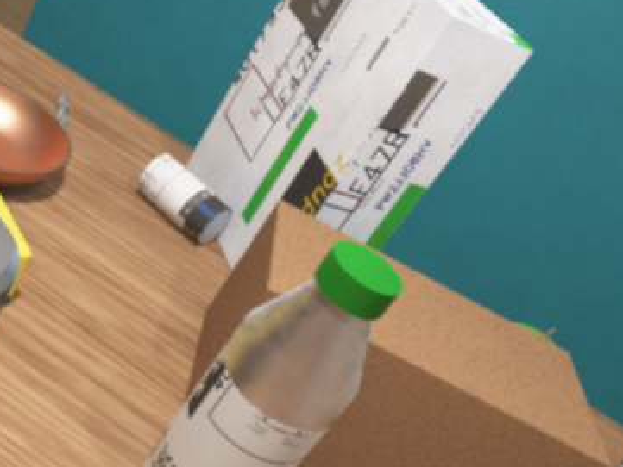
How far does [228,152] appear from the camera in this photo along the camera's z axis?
0.63 m

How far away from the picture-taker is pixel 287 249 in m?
0.46

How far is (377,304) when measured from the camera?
32.4 cm

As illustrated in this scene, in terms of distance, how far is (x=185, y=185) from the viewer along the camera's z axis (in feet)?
1.93

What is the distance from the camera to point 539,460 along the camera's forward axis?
1.506 feet

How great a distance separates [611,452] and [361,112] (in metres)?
0.34

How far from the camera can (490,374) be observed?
46.7 centimetres

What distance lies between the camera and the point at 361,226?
552mm

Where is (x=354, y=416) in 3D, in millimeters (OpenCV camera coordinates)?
(21, 93, 450)

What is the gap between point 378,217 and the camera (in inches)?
21.76

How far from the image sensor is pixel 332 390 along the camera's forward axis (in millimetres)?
333

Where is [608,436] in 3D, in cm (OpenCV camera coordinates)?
(21.8, 15.3, 70.1)

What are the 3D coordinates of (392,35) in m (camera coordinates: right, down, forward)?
(0.044, -0.111, 0.513)
